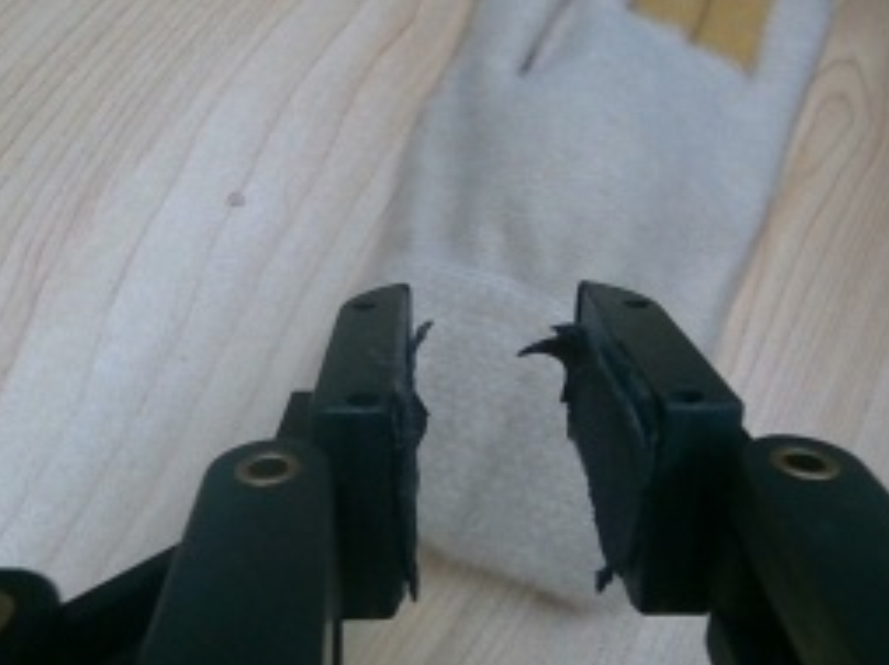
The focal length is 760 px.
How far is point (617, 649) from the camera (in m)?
0.152
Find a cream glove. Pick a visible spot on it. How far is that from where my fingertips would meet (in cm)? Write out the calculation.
Where the fingertips would meet: at (512, 377), depth ≈ 11.2 cm
Cream glove: at (596, 155), depth ≈ 15.7 cm
Ahead = object depth − fingertip depth = 15.7 − 11.2 = 4.5 cm
Right of the fingertips ≈ 2.2 cm
Down from the fingertips ≈ -4.5 cm
Total distance = √(ahead² + right² + down²) = √(4.5² + 2.2² + (-4.5)²) = 6.7 cm
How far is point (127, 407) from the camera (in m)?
0.160
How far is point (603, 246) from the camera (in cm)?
15.5
